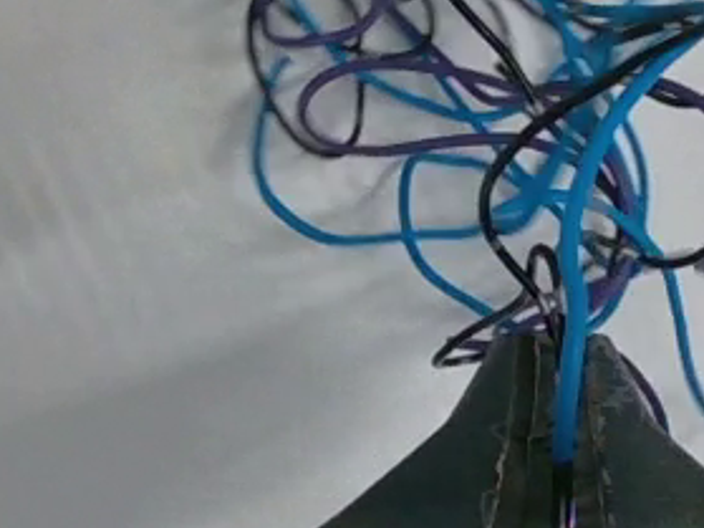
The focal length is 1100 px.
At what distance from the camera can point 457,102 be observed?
0.649ft

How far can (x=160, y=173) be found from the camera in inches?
7.45

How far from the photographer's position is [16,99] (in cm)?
18.4

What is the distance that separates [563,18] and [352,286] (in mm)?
63

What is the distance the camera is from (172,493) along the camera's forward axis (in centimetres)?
19.3

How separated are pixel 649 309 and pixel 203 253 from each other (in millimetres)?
84

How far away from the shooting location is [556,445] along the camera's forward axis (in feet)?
0.334

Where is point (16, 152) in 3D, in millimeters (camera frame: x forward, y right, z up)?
(185, -51, 18)

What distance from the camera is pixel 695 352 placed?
21.1cm

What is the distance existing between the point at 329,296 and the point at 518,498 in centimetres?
10.9

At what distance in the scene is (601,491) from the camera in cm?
8.9

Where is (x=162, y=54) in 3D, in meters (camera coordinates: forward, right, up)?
(0.188, -0.030, 0.034)

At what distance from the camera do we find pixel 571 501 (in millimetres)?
96

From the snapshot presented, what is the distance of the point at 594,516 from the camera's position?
0.084 metres

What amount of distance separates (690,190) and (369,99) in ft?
0.217

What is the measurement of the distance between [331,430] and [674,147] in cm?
8.4

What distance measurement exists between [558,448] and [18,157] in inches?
4.48

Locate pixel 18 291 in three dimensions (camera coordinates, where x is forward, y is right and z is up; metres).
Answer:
(0.186, -0.051, -0.004)

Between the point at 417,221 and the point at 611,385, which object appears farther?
the point at 417,221
